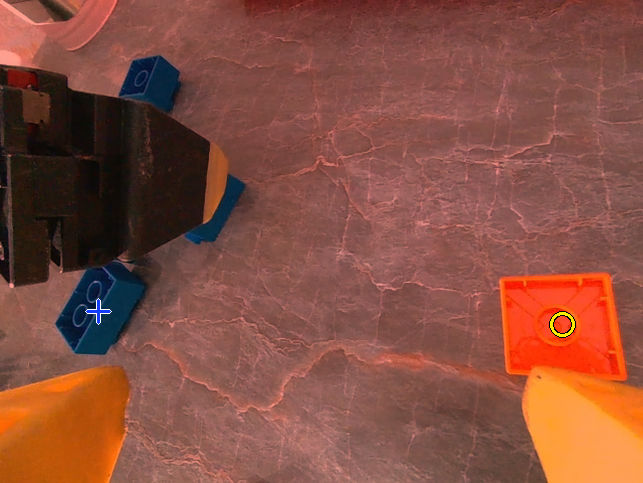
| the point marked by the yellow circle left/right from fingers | 0.077 meters right |
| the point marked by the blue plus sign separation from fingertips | 0.178 meters |
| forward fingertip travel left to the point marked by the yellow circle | 0.034 meters |
